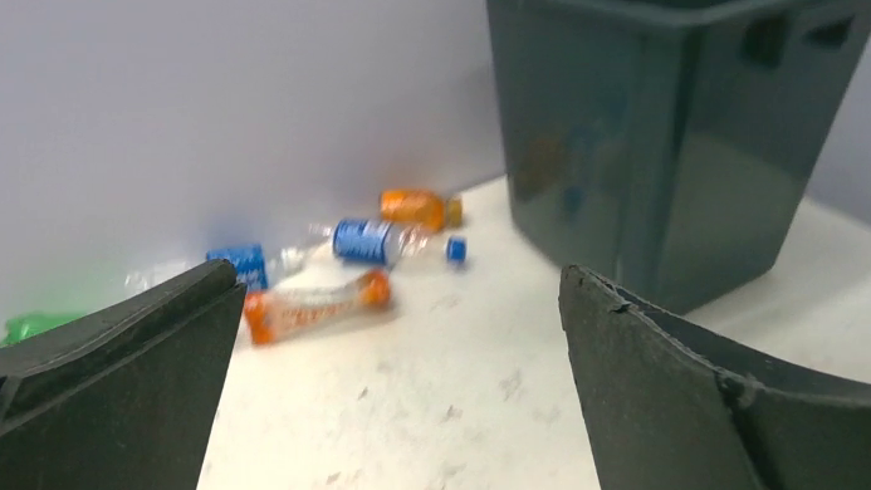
How far should the hand move laterally to line up with the bin at column 671, row 87? Right: 0.194 meters
Robot self-check: advance 0.5 meters in gripper direction; still short of the bin at column 671, row 87? Nope
